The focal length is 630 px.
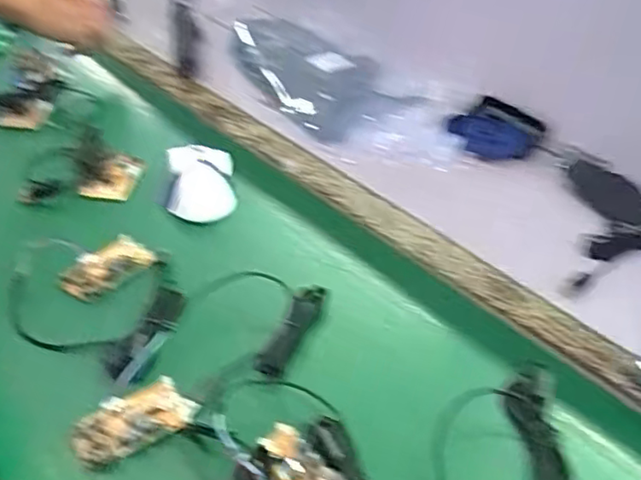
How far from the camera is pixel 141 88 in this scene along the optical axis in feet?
3.156

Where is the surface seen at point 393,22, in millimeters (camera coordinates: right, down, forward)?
(149, -446, 1294)

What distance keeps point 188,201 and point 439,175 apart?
30.7cm

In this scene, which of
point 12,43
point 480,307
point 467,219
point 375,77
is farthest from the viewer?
point 12,43

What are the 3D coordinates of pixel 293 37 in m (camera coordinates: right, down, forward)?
(-0.043, -0.320, 0.998)

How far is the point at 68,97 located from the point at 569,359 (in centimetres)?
74.8

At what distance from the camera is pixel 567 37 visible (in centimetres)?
94.9

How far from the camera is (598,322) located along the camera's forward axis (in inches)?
23.75

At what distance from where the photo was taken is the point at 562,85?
3.399 feet

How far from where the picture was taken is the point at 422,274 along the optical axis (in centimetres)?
63.3

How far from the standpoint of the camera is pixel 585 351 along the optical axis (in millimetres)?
553

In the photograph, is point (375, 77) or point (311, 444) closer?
point (311, 444)

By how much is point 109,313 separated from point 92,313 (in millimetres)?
16

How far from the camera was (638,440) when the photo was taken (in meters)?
0.484

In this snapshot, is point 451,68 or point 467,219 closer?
point 467,219

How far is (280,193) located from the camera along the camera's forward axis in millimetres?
742

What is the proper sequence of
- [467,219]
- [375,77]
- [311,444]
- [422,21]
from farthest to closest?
1. [422,21]
2. [375,77]
3. [467,219]
4. [311,444]

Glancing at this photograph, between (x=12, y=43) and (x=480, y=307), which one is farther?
(x=12, y=43)

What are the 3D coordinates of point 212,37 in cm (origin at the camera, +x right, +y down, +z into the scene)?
(-18.5, -35.1, 110.0)

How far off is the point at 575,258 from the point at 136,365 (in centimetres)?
45.8

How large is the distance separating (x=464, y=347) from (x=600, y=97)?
639mm

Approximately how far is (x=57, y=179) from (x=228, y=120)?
23.7cm

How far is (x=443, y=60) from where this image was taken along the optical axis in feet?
4.233
